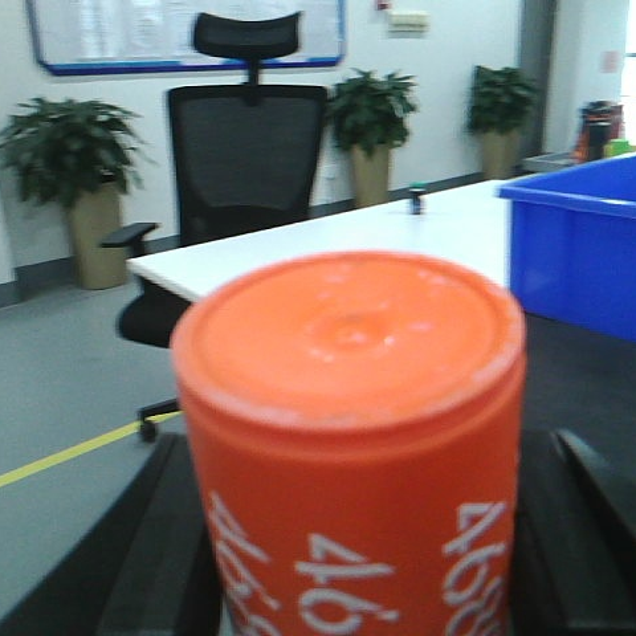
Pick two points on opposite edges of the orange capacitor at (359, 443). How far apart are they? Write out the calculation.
Real size ≈ 4.1 cm
Endpoints: (190, 443), (518, 443)
Size in pixels = 518 − 190 = 328 px
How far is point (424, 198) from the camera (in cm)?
195.7
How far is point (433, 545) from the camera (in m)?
0.077
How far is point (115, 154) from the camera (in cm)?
347.8
